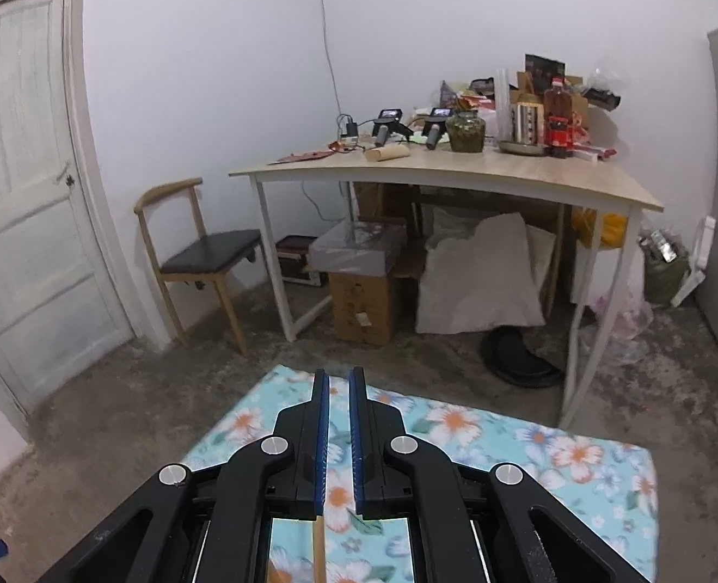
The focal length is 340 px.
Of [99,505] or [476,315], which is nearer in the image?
[99,505]

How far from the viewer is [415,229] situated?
1362mm

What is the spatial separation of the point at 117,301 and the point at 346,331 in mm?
1079

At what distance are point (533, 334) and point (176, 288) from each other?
147.3 centimetres

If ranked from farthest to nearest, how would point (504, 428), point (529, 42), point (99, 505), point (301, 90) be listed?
point (301, 90)
point (529, 42)
point (99, 505)
point (504, 428)

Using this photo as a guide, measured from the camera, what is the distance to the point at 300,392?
1.203 feet

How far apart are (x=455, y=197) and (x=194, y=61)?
4.487ft

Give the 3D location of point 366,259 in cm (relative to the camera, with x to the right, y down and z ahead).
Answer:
(2.6, -10.6, 110.4)

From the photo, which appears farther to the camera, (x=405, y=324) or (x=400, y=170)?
(x=405, y=324)

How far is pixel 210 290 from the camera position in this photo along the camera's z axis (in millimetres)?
1437

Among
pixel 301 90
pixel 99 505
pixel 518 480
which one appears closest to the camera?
pixel 518 480

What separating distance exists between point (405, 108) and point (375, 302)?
1.20 metres

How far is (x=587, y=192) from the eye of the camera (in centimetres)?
50.9

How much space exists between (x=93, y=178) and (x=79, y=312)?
23.53 inches

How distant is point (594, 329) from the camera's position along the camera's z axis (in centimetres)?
110.1

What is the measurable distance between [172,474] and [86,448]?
1.26 meters

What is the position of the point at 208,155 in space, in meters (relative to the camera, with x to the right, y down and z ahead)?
(-0.667, -0.614, 1.308)

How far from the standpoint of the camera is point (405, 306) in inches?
52.13

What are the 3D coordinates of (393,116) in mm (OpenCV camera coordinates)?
(130, -639, 1101)

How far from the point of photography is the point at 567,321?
120.2cm

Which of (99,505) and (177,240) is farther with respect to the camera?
(177,240)

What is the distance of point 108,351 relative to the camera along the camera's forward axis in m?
1.25

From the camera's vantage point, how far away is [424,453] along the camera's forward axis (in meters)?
0.07
